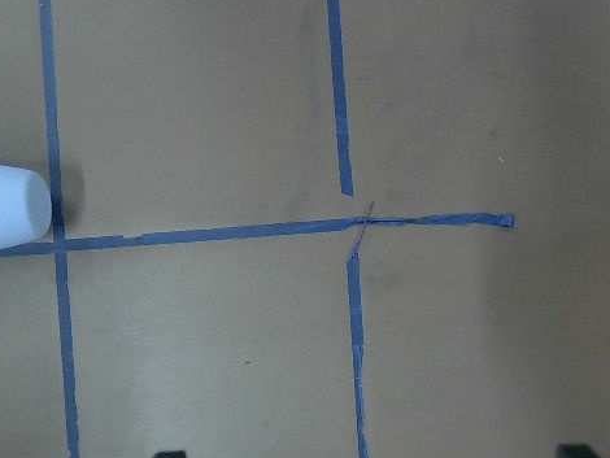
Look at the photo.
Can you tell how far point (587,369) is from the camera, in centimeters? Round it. The depth is 49 centimeters.
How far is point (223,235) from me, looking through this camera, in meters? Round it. Roughly 0.51 meters from the viewpoint.
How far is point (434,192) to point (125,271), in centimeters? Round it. They're about 27 centimeters apart.
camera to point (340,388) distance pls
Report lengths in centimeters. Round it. It's roughly 50 centimeters from the lens.
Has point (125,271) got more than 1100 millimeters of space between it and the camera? no
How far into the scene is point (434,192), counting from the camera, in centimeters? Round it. Close to 50 centimeters.
